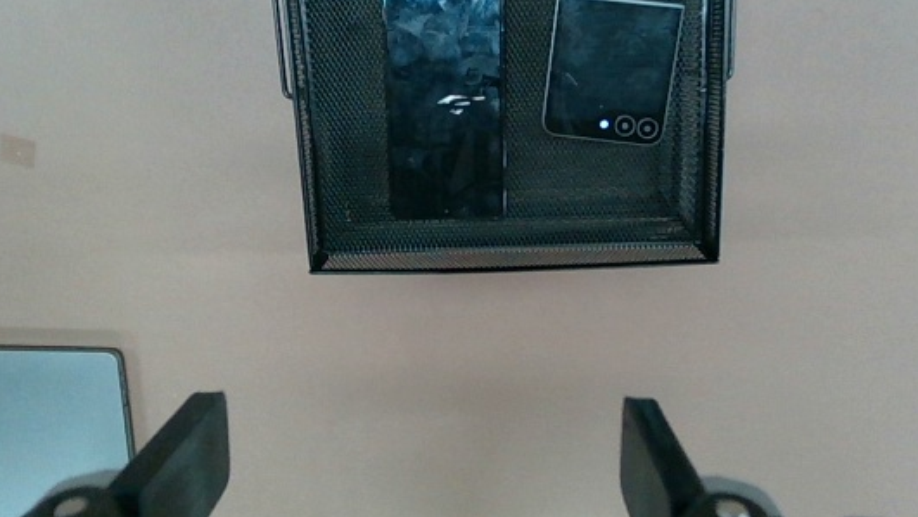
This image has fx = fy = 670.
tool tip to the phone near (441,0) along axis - 9.3 inches
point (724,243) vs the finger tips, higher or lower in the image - higher
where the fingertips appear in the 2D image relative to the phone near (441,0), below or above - below
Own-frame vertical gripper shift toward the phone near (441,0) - up
